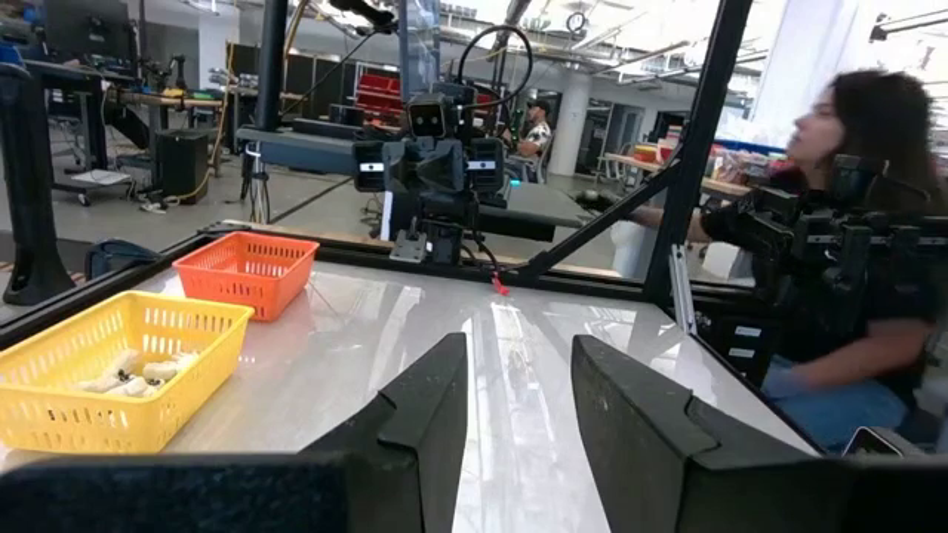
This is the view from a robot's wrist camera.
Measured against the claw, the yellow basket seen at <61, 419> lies left.
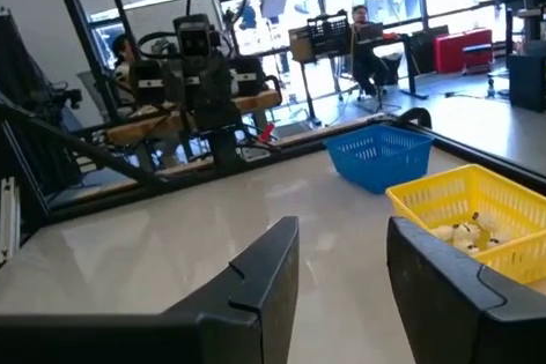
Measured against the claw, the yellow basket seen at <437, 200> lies right.
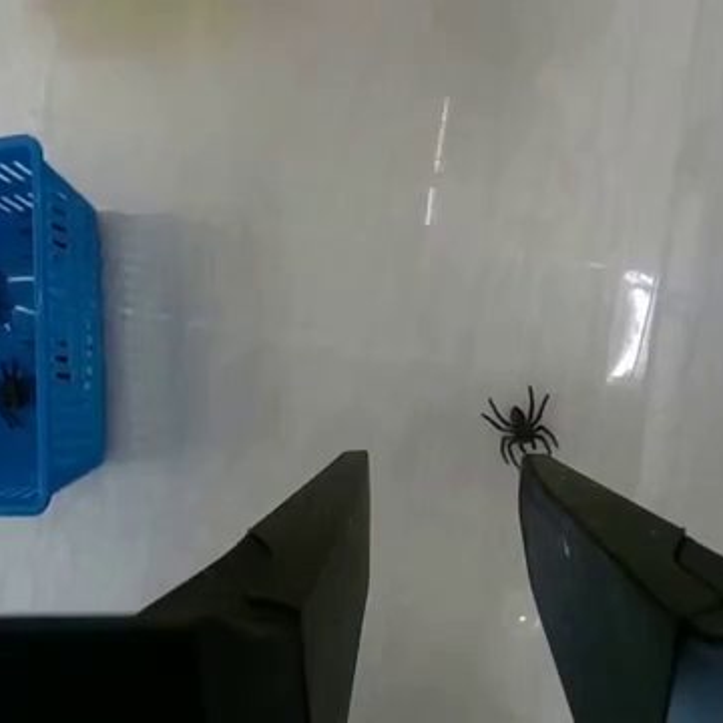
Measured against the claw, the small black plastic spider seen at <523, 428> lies right.
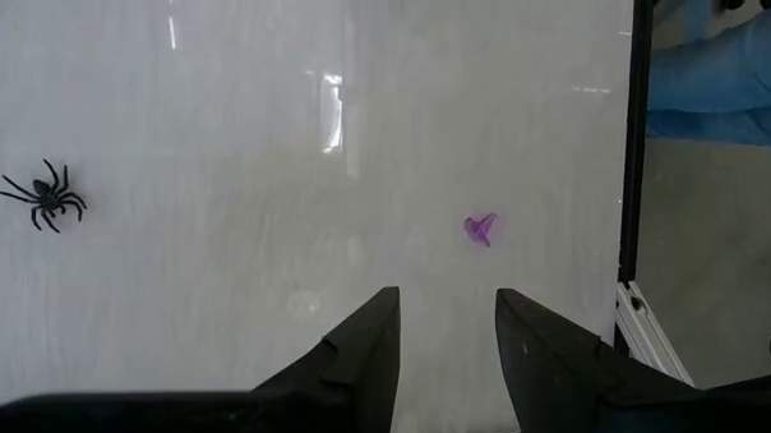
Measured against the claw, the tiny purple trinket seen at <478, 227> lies right.
